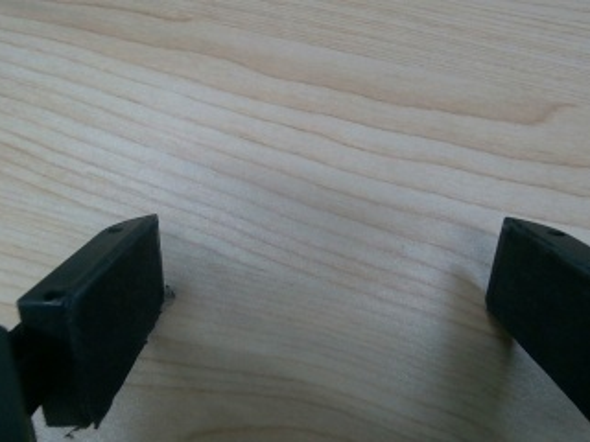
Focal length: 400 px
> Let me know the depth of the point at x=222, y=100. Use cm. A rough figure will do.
13 cm
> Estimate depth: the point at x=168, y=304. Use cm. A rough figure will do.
10 cm
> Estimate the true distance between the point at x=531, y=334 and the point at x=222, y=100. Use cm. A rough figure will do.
11 cm
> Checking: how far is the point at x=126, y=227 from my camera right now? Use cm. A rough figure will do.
8 cm
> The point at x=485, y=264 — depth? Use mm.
106 mm
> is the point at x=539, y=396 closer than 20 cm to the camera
yes
